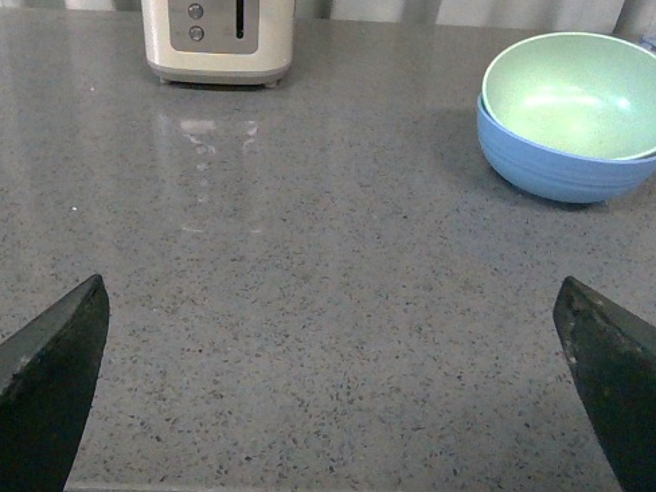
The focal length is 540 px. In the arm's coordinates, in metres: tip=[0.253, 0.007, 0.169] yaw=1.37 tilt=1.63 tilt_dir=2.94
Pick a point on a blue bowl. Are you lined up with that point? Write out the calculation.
Blue bowl: pixel (550, 174)
Going straight down, the gripper lands: below the image
Gap right in the image ≈ 0.177 m
Gap up in the image ≈ 0.241 m
Image right, in the arm's axes = (cos(yaw), sin(yaw)) = (cos(1.37), sin(1.37)) = (0.199, 0.980)
Image up, in the arm's axes = (-sin(yaw), cos(yaw)) = (-0.980, 0.199)
Move = gap right × image right + gap up × image up = 0.177 × (0.199, 0.980) + 0.241 × (-0.980, 0.199) = (-0.201, 0.221) m
New position = tip + move = (0.253, 0.007) + (-0.201, 0.221) = (0.052, 0.228) m
Distance to move = √((-0.201)² + 0.221²) = 0.299 m
Lined up (within 0.02 m)? 0.299 ≥ 0.02, so no
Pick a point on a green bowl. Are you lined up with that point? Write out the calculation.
Green bowl: pixel (586, 94)
Going straight down, the gripper lands: below the image
Gap right in the image ≈ 0.245 m
Gap up in the image ≈ 0.339 m
Image right, in the arm's axes = (cos(yaw), sin(yaw)) = (cos(1.37), sin(1.37)) = (0.199, 0.980)
Image up, in the arm's axes = (-sin(yaw), cos(yaw)) = (-0.980, 0.199)
Move = gap right × image right + gap up × image up = 0.245 × (0.199, 0.980) + 0.339 × (-0.980, 0.199) = (-0.283, 0.308) m
New position = tip + move = (0.253, 0.007) + (-0.283, 0.308) = (-0.030, 0.315) m
Distance to move = √((-0.283)² + 0.308²) = 0.418 m
Lined up (within 0.02 m)? 0.418 ≥ 0.02, so no
